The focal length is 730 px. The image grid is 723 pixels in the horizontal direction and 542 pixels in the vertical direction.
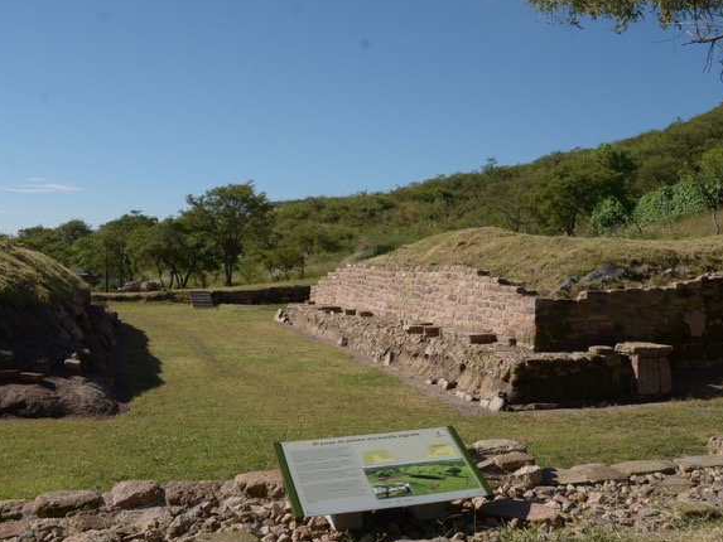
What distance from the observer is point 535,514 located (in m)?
4.54

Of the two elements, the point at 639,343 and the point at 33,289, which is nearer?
the point at 639,343

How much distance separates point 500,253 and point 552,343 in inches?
178

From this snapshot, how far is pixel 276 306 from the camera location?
93.0ft

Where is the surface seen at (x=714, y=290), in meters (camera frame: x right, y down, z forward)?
(5.76, 0.32, 11.58)

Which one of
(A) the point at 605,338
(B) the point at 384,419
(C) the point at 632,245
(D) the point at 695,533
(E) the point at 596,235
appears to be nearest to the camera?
(D) the point at 695,533

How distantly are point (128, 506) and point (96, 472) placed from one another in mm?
1930

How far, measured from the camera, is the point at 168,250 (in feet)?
125

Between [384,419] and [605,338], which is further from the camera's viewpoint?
[605,338]

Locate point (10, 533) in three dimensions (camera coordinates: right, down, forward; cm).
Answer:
(-212, 159, 450)

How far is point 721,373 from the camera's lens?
436 inches

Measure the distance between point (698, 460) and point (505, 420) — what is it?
316cm

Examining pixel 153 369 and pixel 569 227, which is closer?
pixel 153 369

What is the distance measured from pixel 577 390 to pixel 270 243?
32.7 meters

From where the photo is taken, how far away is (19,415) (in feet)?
31.1

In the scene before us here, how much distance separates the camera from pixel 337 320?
18712 mm

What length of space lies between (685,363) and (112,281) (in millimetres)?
39338

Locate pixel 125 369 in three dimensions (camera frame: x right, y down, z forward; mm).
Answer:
(-4232, 1784, 13298)

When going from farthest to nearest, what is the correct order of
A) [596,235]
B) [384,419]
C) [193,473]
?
[596,235] → [384,419] → [193,473]

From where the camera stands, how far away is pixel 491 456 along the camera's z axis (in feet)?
19.6

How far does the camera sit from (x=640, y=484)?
5323 mm

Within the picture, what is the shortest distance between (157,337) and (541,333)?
10.7 meters

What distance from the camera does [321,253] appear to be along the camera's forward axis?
4210cm
